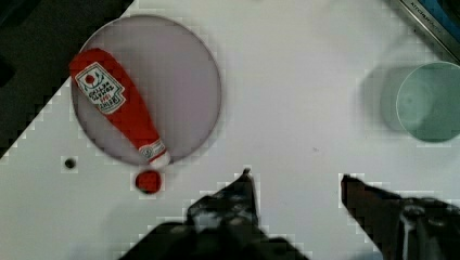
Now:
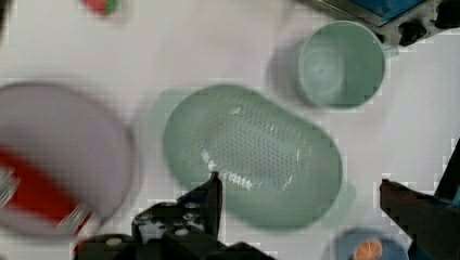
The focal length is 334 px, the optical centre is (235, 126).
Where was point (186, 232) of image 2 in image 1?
on the gripper
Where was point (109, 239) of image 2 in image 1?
on the gripper
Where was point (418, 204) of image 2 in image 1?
on the gripper
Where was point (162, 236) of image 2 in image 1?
on the gripper
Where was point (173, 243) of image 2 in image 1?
on the gripper
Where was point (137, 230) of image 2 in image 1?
on the gripper
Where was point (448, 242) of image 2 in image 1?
on the gripper
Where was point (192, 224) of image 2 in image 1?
on the gripper
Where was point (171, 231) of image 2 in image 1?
on the gripper
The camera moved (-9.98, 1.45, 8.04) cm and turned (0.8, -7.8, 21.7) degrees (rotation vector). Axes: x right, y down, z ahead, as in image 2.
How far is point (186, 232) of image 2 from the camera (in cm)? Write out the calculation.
Match in image 1: it moves with the camera, so can't triangulate
Depth: about 10.0 cm
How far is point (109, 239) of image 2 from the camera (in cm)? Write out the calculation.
Match in image 1: it moves with the camera, so can't triangulate
Depth: about 9.4 cm
